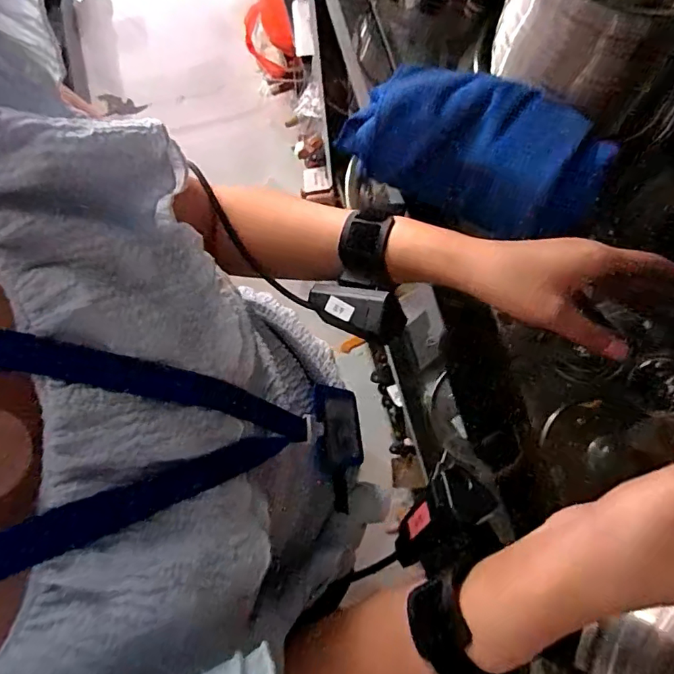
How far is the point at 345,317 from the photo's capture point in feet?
1.117

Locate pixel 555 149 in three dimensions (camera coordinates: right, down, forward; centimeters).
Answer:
(15.6, -13.4, 33.7)

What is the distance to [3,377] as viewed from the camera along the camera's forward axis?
0.572 feet

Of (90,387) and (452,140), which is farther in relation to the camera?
(452,140)

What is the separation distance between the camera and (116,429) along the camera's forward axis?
0.640 feet

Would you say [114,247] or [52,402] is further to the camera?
[114,247]

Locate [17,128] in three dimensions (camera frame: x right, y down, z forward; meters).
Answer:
(-0.113, -0.074, 0.175)

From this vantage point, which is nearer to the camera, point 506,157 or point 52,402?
point 52,402

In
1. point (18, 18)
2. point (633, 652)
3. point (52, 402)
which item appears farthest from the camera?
point (633, 652)

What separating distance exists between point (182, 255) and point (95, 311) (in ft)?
0.181

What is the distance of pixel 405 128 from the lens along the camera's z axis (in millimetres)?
361

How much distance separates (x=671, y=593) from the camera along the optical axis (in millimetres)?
196

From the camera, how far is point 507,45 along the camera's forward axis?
37.5 cm

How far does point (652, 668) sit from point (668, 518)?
18.5 centimetres

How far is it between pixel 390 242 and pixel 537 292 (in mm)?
98

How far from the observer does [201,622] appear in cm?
21.0

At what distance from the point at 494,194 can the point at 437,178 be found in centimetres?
4.7

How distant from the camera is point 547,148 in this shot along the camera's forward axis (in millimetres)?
337

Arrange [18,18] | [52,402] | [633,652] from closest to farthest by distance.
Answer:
[52,402] → [18,18] → [633,652]

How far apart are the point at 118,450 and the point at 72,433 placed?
1.8 centimetres

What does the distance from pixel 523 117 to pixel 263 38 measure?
1511 mm

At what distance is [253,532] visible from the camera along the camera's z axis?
0.761ft

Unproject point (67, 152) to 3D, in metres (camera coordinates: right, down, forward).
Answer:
(-0.100, -0.069, 0.183)
